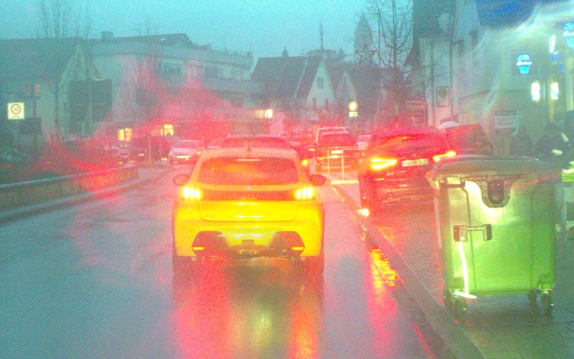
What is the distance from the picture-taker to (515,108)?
43205 millimetres

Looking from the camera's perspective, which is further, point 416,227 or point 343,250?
point 416,227

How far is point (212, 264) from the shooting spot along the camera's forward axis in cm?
1415

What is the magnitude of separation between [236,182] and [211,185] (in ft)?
1.10

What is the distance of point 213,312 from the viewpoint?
14149 mm

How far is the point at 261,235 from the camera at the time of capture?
14.1 m

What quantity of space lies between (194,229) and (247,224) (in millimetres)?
572

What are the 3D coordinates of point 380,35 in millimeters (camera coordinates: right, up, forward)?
(2185, 3340, 30698)

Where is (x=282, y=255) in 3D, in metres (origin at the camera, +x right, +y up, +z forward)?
(-0.04, -0.81, 14.10)

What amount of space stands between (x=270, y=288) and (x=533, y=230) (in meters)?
4.19

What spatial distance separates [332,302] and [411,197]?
1156cm

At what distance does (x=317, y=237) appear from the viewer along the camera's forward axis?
1418cm

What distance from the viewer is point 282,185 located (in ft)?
46.8

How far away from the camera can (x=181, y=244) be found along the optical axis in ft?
46.6

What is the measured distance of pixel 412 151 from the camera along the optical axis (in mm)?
25424

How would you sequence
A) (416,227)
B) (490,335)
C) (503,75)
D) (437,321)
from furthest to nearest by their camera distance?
(503,75)
(416,227)
(437,321)
(490,335)

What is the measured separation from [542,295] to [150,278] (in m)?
4.82

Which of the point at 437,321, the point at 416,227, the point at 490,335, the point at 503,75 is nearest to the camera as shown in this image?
the point at 490,335

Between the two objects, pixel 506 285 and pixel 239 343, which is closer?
pixel 506 285

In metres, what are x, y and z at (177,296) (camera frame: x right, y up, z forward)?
(-1.14, -1.21, 13.80)

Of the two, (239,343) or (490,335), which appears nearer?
(490,335)

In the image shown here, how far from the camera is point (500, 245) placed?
1066cm

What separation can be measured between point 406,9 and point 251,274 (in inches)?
693
